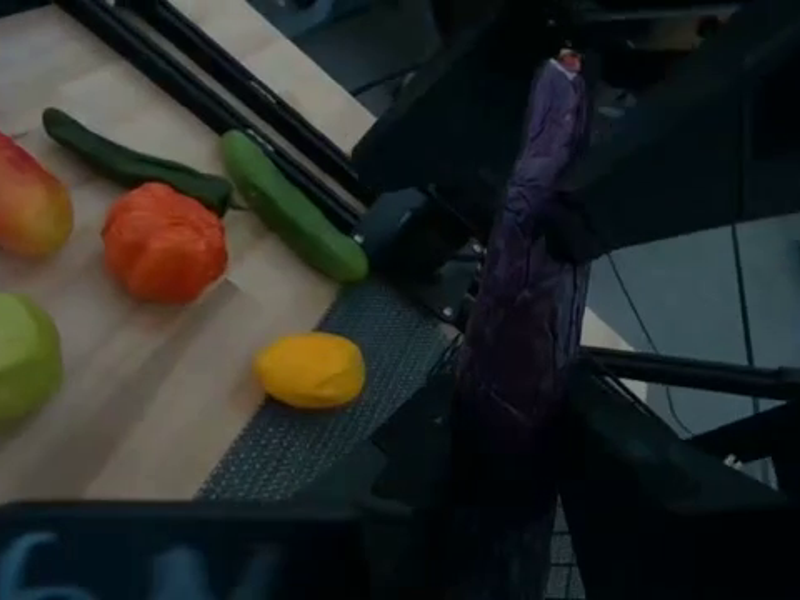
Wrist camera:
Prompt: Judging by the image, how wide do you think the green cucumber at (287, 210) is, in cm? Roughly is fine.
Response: Probably around 4 centimeters.

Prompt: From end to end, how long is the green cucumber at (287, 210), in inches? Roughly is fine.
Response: About 6 inches, I think.

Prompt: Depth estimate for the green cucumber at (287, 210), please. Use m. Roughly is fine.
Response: That's 0.45 meters.

